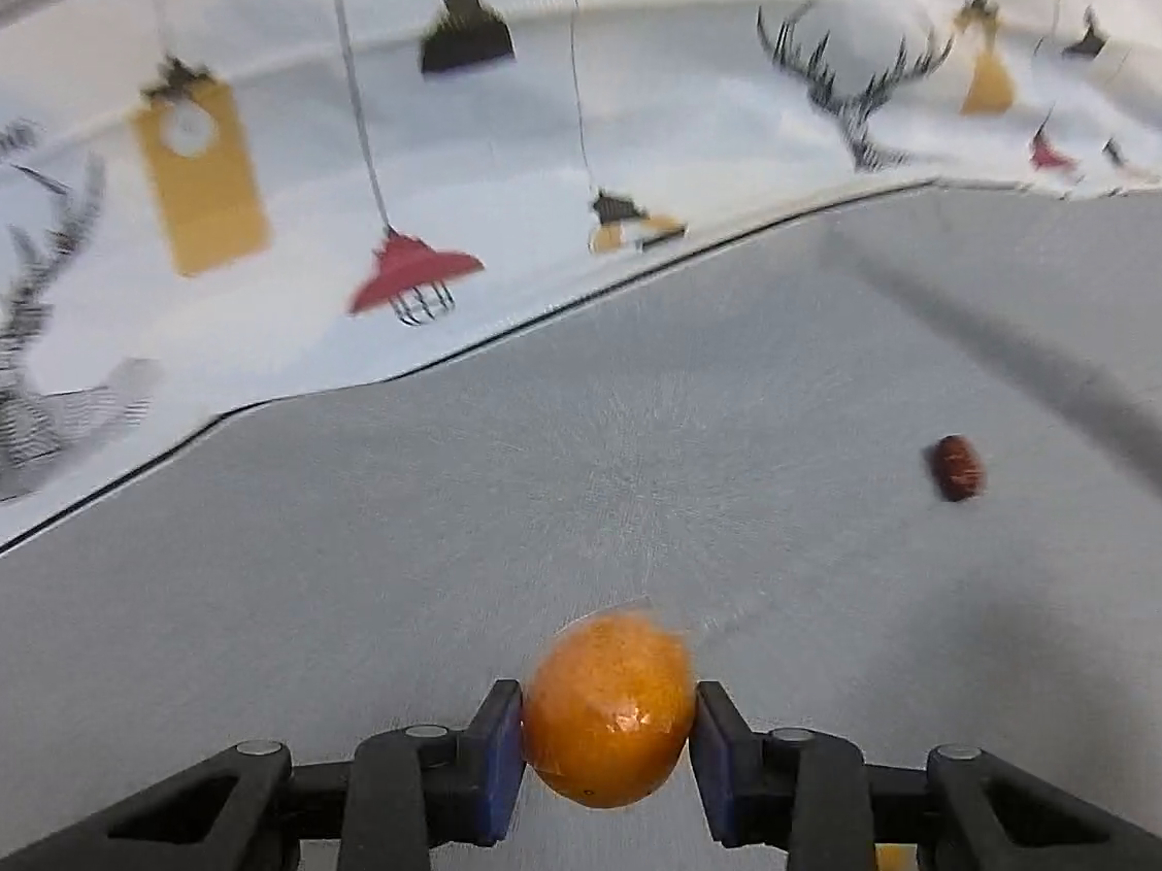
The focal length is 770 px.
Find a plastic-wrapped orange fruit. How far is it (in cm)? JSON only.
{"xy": [609, 698], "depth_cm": 12.6}
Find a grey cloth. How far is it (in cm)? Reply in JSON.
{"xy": [706, 442], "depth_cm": 35.3}
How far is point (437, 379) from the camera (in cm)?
37.0
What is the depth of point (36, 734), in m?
0.243
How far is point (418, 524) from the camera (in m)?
0.319
